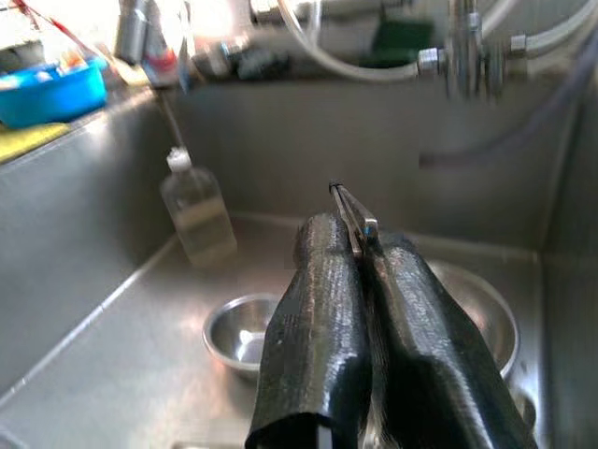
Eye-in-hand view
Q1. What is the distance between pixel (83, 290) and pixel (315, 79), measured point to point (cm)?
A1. 40 centimeters

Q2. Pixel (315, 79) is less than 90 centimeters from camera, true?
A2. Yes

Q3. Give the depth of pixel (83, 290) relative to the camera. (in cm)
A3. 49 centimeters

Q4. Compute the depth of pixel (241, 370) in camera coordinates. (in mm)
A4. 352 millimeters

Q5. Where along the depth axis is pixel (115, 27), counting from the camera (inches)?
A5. 11 inches

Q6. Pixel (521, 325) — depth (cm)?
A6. 36 centimeters

